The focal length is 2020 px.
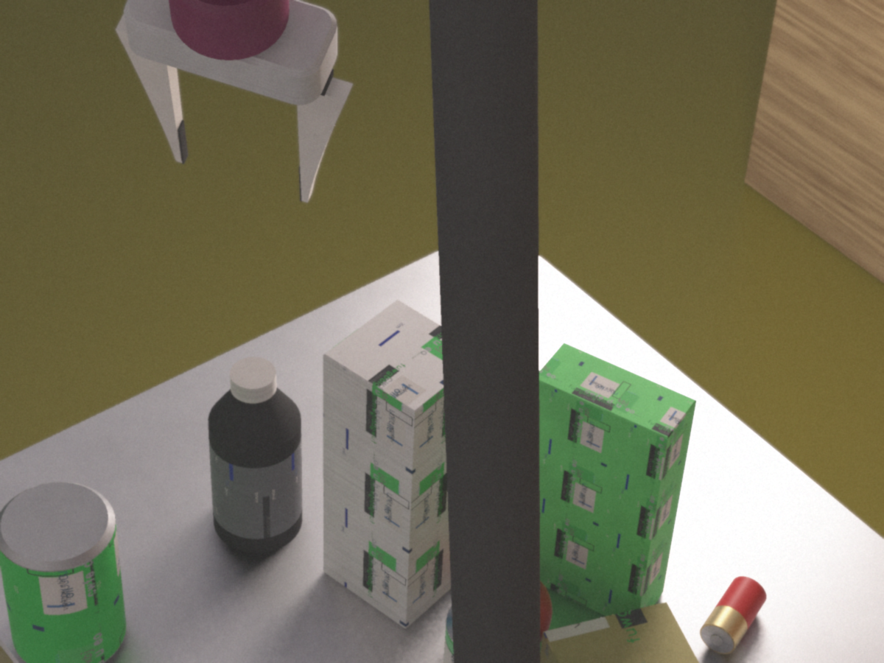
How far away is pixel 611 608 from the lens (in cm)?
134.4

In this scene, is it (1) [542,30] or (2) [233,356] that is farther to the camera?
(1) [542,30]

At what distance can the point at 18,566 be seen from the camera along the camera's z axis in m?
1.230

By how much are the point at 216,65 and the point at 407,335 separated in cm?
30.6

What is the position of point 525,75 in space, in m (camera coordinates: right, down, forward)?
(0.032, -0.098, 0.769)

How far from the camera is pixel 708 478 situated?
4.758ft

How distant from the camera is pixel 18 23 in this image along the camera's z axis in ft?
10.365

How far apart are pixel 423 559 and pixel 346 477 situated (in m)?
0.076

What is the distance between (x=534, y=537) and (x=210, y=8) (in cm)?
28.6

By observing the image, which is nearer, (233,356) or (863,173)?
(233,356)

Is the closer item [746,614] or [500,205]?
[500,205]

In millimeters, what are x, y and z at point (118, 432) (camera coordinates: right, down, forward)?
(-234, 73, 1461)

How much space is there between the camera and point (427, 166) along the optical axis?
2933mm

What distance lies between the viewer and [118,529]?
1.393 metres

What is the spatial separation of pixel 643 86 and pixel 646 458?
6.310 feet

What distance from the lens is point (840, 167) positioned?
9.027 ft

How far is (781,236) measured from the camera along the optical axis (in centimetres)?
284.7
